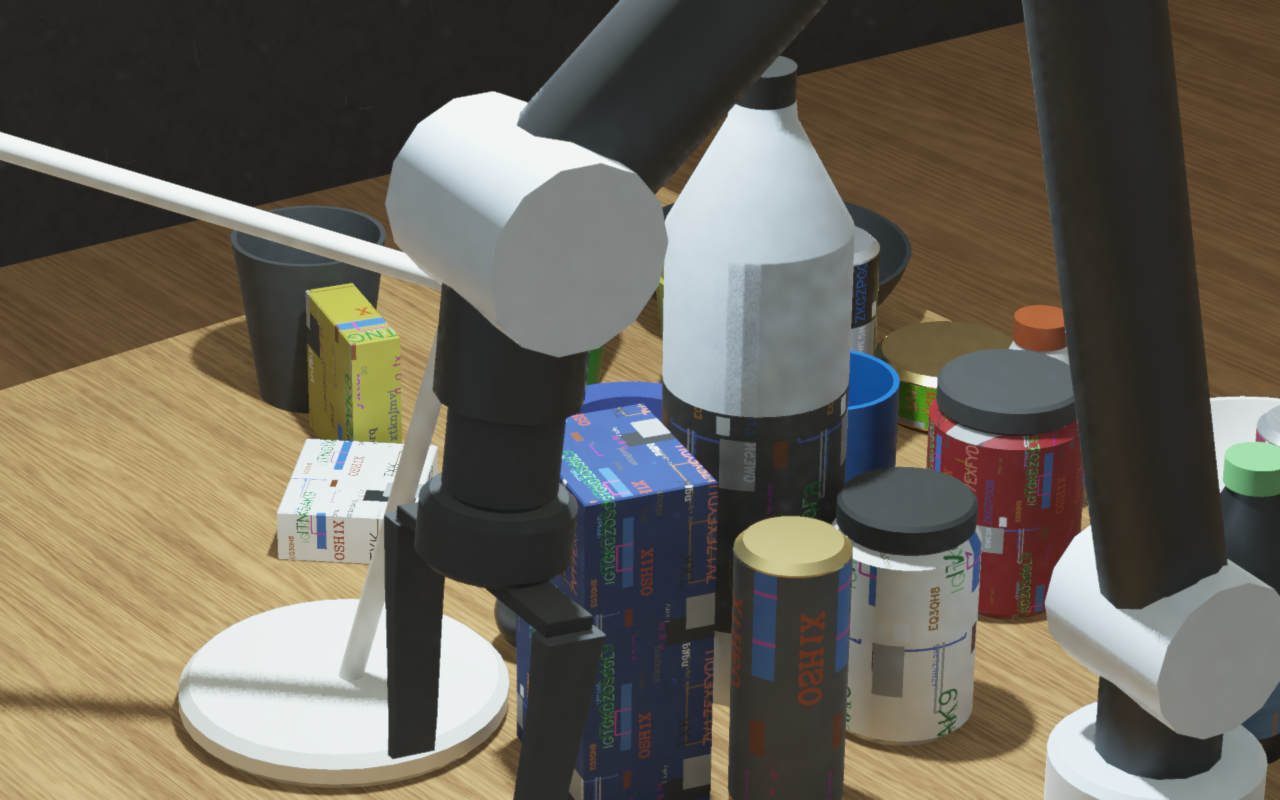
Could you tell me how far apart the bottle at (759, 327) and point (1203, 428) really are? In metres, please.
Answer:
About 0.22 meters.
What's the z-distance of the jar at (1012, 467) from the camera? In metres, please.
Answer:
I'd estimate 1.79 meters.
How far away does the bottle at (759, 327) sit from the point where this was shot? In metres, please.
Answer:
1.67 meters, roughly.
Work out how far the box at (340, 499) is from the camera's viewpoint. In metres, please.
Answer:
It's about 1.88 meters away.
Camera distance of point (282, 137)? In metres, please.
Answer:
Maybe 4.65 meters.
